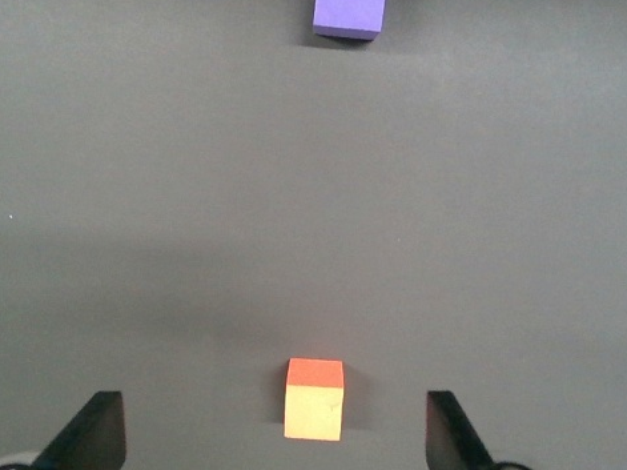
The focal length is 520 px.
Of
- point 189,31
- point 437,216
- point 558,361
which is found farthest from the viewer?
point 558,361

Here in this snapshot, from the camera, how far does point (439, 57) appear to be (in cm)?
51.6

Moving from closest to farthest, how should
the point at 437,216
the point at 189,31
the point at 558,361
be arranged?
the point at 189,31 < the point at 437,216 < the point at 558,361

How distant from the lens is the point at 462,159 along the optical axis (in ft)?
1.77

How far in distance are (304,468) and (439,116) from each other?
1.443 feet

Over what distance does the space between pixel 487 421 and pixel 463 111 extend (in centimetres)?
35.7

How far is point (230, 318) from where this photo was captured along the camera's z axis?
23.06 inches

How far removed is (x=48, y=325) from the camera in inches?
23.35

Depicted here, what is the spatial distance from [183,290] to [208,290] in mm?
29

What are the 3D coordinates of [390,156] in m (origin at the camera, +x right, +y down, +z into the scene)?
(0.080, -0.082, 0.540)

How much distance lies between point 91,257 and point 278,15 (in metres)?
0.33

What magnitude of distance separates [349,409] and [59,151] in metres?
0.44

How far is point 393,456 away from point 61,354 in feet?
1.35

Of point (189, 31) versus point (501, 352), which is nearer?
point (189, 31)

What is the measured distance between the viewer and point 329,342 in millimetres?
589

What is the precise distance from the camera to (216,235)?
0.56 meters

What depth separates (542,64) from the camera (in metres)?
0.52

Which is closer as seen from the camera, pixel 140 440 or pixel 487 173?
pixel 487 173

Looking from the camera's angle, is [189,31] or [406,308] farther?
[406,308]

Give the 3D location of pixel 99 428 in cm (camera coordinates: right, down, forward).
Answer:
(-5.6, 5.1, 13.4)

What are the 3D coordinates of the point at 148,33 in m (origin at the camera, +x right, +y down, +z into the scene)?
(-0.169, -0.205, 0.516)

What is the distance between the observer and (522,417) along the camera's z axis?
1.989ft

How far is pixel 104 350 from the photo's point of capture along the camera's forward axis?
599 millimetres
